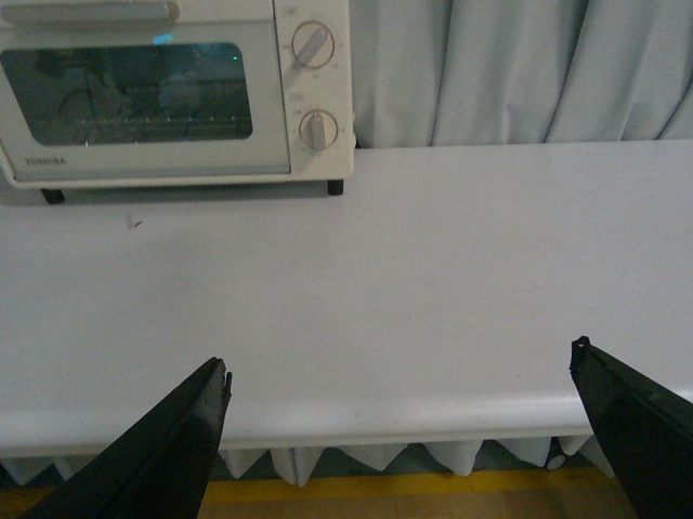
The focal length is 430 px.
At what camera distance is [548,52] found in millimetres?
540

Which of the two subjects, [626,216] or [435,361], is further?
[626,216]

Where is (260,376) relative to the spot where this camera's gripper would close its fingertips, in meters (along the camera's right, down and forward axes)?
(-0.065, 0.052, 0.187)

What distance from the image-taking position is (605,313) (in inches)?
13.17

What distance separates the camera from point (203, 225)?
1.496 ft

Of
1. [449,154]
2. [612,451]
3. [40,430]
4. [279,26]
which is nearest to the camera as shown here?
[612,451]

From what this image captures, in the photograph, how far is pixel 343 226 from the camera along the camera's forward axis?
17.81 inches

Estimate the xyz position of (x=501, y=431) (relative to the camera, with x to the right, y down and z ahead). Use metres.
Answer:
(0.097, 0.105, 0.269)

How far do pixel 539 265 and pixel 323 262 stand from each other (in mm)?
197

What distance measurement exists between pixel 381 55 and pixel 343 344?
0.379 m

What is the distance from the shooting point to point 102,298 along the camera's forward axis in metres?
0.358

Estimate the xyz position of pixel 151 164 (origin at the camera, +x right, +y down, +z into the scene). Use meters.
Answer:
(-0.207, -0.106, 0.453)

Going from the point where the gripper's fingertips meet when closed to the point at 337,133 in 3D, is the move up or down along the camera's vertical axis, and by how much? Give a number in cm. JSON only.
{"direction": "up", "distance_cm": 15.7}

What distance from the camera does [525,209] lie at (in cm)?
50.7

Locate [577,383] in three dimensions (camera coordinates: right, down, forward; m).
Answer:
(0.053, 0.027, 0.098)

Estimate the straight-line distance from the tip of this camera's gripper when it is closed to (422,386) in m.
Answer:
0.189

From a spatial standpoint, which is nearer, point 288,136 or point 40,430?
point 40,430

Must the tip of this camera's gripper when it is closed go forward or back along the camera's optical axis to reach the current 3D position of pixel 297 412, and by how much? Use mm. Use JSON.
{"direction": "forward", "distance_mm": 165}

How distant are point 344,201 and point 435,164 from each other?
0.188m

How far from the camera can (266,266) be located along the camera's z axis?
0.393 meters

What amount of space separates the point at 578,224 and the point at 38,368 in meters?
0.506

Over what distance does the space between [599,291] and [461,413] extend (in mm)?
183

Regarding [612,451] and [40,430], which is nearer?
[612,451]

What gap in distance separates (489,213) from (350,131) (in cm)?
18.7

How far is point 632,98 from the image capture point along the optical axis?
0.570 meters

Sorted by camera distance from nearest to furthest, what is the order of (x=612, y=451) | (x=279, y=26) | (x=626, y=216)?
(x=612, y=451) → (x=279, y=26) → (x=626, y=216)

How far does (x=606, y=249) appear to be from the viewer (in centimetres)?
41.1
